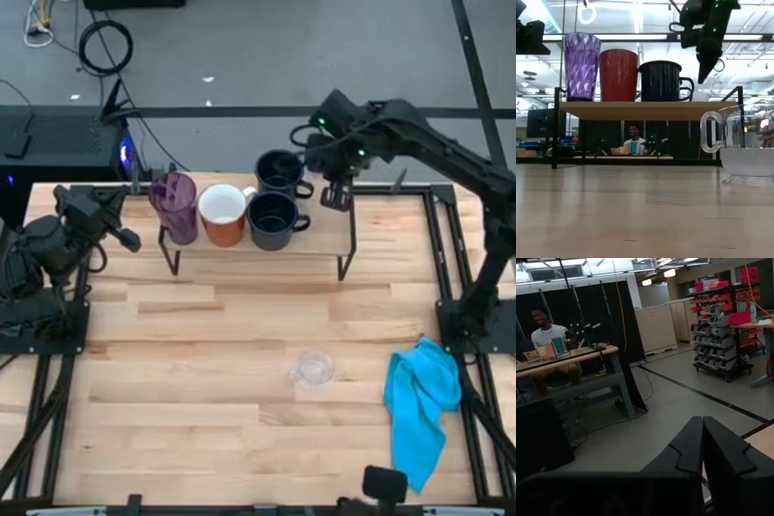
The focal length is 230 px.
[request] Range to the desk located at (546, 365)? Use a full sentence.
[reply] The distance between the lens and the desk located at (546, 365) is 2.35 metres.
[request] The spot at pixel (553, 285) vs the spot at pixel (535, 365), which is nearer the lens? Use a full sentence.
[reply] Of the spot at pixel (553, 285) and the spot at pixel (535, 365), the shallower in depth is the spot at pixel (535, 365).
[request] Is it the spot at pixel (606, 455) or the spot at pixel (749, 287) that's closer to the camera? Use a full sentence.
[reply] Comparing the spot at pixel (606, 455) and the spot at pixel (749, 287), the smaller distance from the camera belongs to the spot at pixel (606, 455).
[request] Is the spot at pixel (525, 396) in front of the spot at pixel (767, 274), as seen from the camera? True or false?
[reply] True.
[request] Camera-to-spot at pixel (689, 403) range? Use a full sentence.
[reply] The spot at pixel (689, 403) lies at roughly 2.56 metres from the camera.
